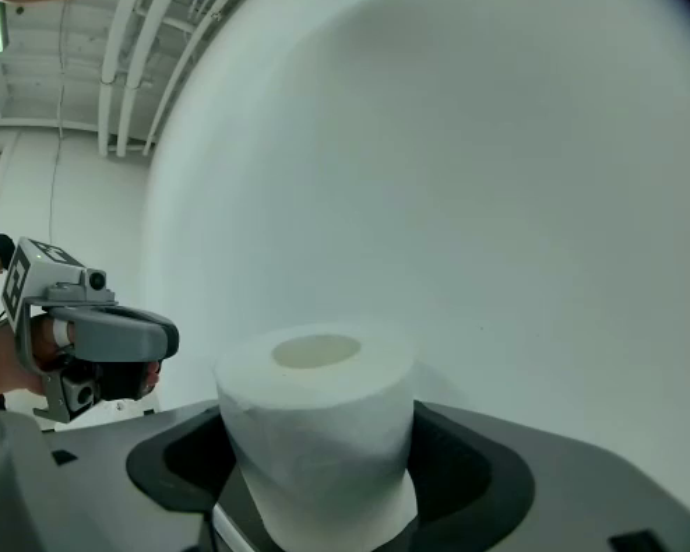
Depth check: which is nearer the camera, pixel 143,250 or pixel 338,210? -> pixel 338,210
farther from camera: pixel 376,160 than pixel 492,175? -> yep
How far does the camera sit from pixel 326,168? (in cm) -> about 18 centimeters
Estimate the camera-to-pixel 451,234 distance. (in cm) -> about 12 centimeters
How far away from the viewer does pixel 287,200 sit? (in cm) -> about 21 centimeters
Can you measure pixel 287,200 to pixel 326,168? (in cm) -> about 5 centimeters
